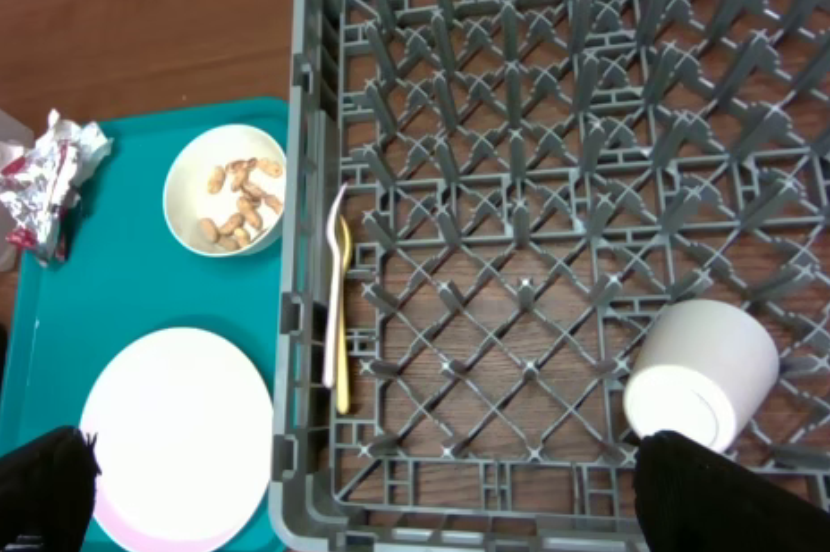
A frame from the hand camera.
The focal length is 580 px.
In which lateral direction, left or right, does the yellow utensil located at (346, 234) sit relative to the gripper? left
How far laterally do the gripper fingers have to travel to be aligned with the white cup located at (703, 374)? (in metres) right 0.179
How far ahead along the tool axis is the yellow utensil located at (346, 234) from the TCP? (in metres) Leave out the unit. 0.354
